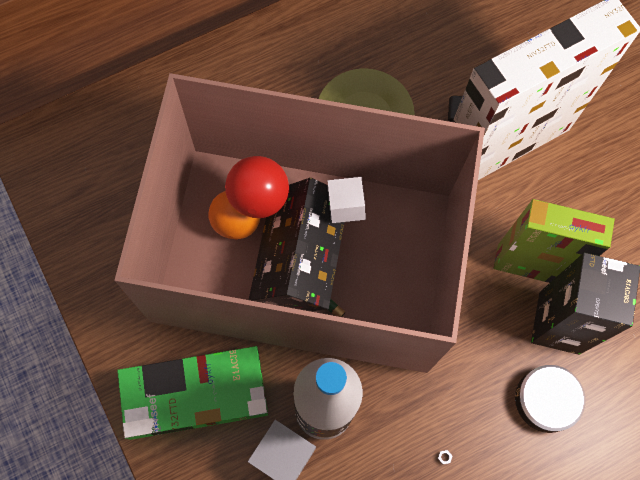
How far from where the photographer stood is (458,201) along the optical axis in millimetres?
1063

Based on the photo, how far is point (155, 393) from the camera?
1.060m

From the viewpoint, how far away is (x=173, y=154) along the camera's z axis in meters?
1.065

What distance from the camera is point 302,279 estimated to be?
1.039 m

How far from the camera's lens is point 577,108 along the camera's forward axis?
113.2cm

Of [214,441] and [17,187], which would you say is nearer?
[214,441]

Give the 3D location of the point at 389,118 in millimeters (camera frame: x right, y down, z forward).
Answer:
(83, -144, 989)

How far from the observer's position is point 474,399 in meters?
1.102

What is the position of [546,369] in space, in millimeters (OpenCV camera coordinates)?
(294, 168, 1080)

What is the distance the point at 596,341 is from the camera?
1.036 meters

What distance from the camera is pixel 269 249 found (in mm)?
1093

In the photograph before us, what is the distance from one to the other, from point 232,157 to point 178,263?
17.3 centimetres

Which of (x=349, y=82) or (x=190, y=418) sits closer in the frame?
(x=190, y=418)

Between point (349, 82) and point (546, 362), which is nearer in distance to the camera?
point (546, 362)

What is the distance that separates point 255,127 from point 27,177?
13.87 inches

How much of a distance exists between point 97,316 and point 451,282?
0.481 metres

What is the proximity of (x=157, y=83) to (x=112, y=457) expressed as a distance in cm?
95.0
